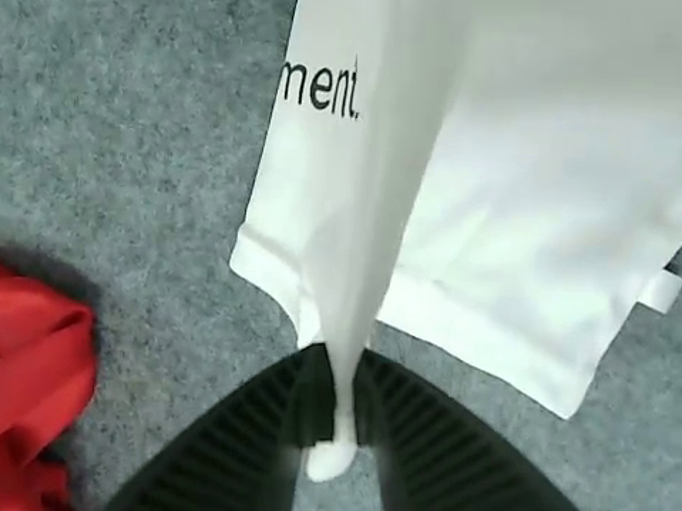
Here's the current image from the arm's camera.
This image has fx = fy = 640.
**Question:** For this image, is the camera closer to the point at (306, 506) or not, when compared with the point at (353, 39)? Answer yes or no.
**Answer:** No

**Question:** how about the point at (510, 303), is it farther than 0.43 meters from the camera
Answer yes or no.
**Answer:** No

**Question:** I want to know how far the point at (181, 150) is from the camera. In m, please.
**Answer:** Roughly 0.254 meters

**Question:** Along the viewing direction, how far away is the point at (252, 12)? In m, please.
**Answer:** Roughly 0.231 meters

**Question:** Report the point-to-point distance between the point at (252, 12) and the point at (605, 299). In m, please.
**Answer:** Roughly 0.163 meters

**Question:** From the viewpoint of this shot, is the point at (602, 211) under 0.42 meters away? Answer yes or no.
**Answer:** Yes

**Question:** If you stretched a string from the point at (306, 506) straight to the point at (353, 39), how long would it be? In m, please.
**Answer:** Roughly 0.197 meters

